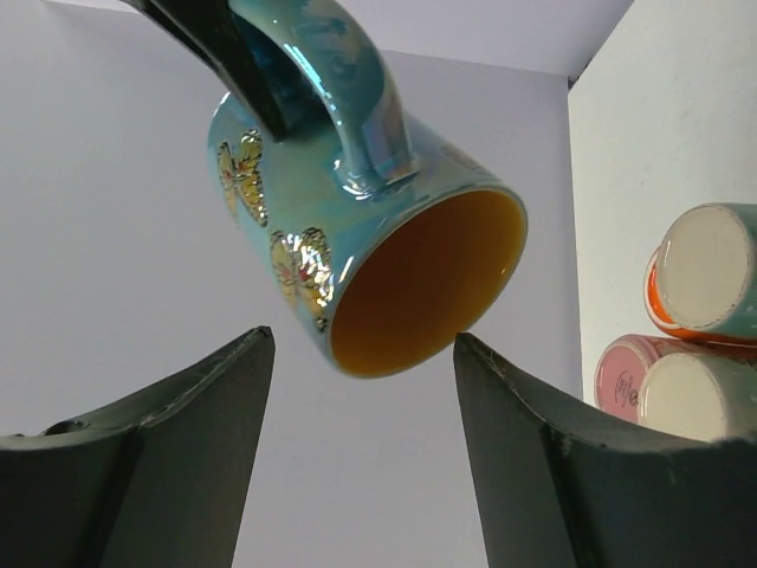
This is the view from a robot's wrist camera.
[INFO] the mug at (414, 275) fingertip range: 55 millimeters
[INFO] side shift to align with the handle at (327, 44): left 8 millimeters
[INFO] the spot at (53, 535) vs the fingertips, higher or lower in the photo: lower
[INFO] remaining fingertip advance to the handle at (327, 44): 38 millimeters
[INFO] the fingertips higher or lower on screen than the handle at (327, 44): lower
